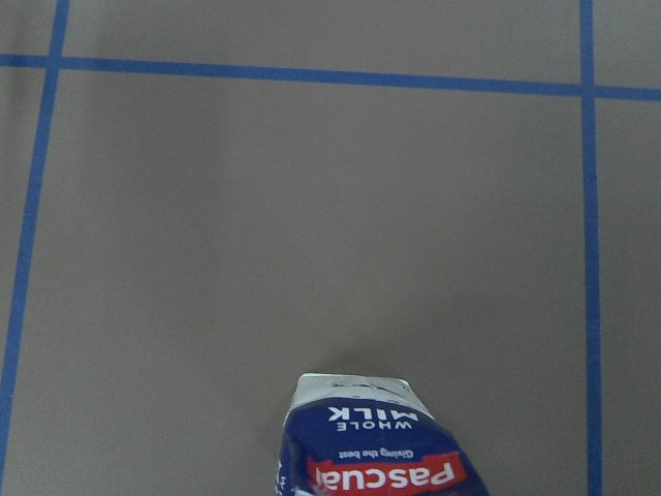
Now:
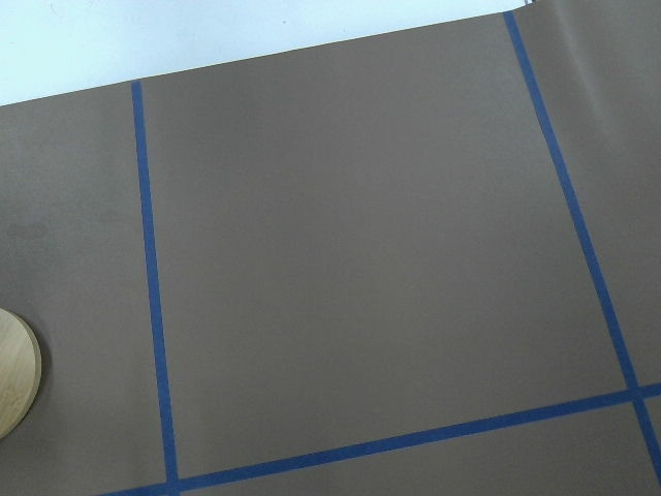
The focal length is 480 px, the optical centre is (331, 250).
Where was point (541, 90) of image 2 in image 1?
out of view
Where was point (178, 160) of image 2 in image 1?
out of view
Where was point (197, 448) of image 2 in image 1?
[90, 32]
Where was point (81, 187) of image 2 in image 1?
out of view
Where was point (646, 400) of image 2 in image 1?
[597, 99]
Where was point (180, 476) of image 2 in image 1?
[64, 54]
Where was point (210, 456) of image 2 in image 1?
[101, 42]
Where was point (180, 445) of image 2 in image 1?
[71, 25]
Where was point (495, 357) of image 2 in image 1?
[445, 17]
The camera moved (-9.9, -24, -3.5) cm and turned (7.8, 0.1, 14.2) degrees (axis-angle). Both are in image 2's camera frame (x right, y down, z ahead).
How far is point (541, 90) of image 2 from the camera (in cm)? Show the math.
Same point in image 1: out of view, so can't triangulate
Depth by eye ≈ 49.4 cm
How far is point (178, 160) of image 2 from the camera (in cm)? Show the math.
Same point in image 1: out of view, so can't triangulate
Depth by eye ≈ 49.2 cm
